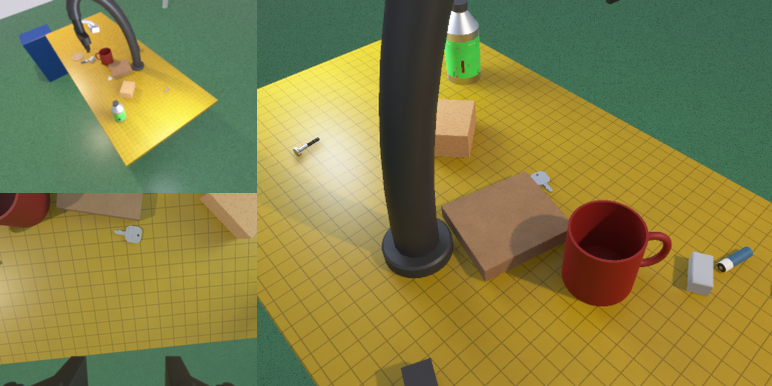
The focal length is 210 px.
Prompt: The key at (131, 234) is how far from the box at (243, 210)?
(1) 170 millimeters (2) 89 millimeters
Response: 1

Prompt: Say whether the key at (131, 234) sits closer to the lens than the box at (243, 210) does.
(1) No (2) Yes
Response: 1

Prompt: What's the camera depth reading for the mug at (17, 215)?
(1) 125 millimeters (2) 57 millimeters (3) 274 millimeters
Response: 3

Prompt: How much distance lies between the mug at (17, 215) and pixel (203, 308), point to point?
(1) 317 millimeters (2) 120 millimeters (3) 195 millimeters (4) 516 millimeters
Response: 1

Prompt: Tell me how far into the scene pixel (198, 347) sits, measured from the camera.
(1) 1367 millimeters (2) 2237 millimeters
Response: 1

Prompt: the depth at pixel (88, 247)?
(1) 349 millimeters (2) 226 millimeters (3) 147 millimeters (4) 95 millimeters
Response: 1

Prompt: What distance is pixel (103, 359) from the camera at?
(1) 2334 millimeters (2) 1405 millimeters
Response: 2

